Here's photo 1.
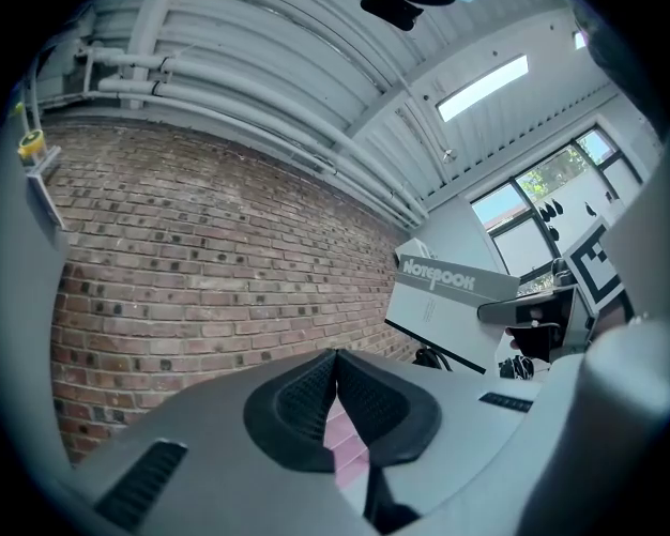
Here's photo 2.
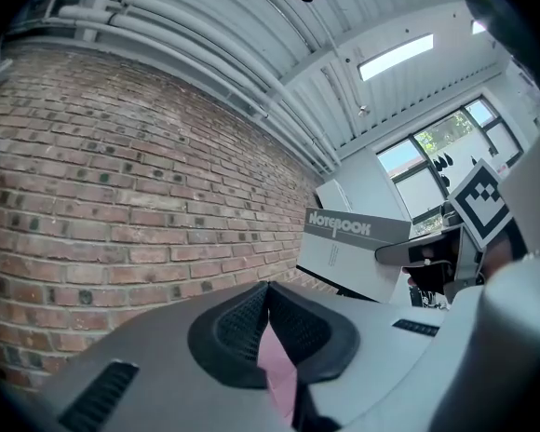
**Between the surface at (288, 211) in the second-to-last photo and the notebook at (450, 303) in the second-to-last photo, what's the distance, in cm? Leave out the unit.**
99.9

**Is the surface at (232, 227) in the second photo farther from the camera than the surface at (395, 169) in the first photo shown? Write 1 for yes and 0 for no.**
0

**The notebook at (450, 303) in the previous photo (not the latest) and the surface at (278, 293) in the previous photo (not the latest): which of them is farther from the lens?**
surface at (278, 293) in the previous photo (not the latest)

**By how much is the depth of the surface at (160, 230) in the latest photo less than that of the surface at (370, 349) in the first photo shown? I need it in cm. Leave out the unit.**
57.7

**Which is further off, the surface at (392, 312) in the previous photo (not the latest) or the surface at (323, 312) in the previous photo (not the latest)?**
surface at (323, 312) in the previous photo (not the latest)

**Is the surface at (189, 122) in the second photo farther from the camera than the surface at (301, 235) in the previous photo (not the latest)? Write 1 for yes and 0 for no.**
0

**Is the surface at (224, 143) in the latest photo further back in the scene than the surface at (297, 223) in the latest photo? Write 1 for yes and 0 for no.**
0

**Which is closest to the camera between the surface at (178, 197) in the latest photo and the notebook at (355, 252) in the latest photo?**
notebook at (355, 252) in the latest photo

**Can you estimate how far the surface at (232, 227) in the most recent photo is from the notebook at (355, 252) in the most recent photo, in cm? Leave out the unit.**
50.4

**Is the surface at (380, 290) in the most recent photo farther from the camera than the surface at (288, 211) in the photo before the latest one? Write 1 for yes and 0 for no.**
0

